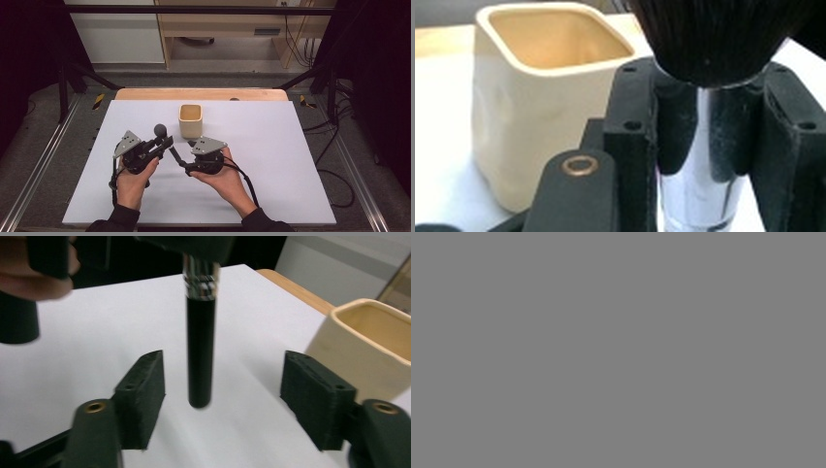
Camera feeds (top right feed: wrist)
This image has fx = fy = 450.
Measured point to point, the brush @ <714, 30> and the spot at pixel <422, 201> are 26.4 cm apart.
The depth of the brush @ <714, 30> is 7.1 cm.
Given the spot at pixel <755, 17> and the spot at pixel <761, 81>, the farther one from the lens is the spot at pixel <761, 81>.
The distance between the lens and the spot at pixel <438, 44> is 46.9 cm.
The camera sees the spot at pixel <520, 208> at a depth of 28.5 cm.
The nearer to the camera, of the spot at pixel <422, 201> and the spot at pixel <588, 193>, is the spot at pixel <588, 193>.
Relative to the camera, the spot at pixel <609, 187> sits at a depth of 6.7 cm.
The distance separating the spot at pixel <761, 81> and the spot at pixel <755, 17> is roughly 2.4 cm.
